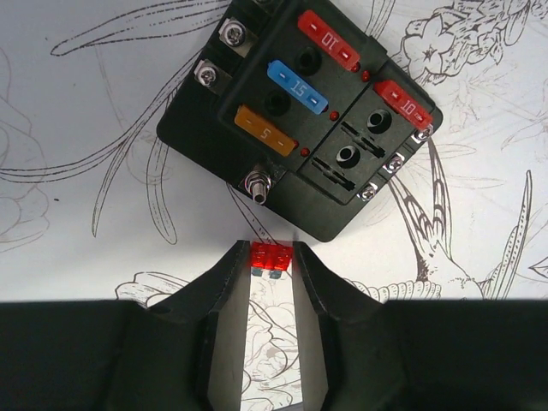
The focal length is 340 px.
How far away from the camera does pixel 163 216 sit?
143 millimetres

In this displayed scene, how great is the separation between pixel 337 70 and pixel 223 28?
3.9 cm

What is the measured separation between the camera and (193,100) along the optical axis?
116 millimetres

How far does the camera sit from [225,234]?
149 millimetres

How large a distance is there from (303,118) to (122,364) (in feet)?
0.284

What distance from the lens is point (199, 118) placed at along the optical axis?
119 mm

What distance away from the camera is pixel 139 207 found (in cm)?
14.0

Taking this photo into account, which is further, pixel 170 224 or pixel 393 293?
pixel 393 293

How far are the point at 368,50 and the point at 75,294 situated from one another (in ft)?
0.538

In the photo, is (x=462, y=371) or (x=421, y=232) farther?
(x=421, y=232)

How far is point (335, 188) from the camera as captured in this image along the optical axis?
0.391 ft

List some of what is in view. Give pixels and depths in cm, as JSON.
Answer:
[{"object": "fuse box", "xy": [300, 112], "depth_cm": 10.4}, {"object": "small red fuse", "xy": [271, 255], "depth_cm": 14.9}]

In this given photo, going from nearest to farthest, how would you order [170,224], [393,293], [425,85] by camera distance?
[425,85] < [170,224] < [393,293]

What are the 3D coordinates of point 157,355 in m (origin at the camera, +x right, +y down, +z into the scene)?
(-0.016, 0.021, 0.046)

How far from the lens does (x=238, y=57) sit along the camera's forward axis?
10.9 centimetres

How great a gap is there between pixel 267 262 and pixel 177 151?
61 mm

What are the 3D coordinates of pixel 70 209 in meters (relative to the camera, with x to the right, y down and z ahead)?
(-0.085, 0.001, 0.139)

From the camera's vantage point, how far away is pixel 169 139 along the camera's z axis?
123 mm
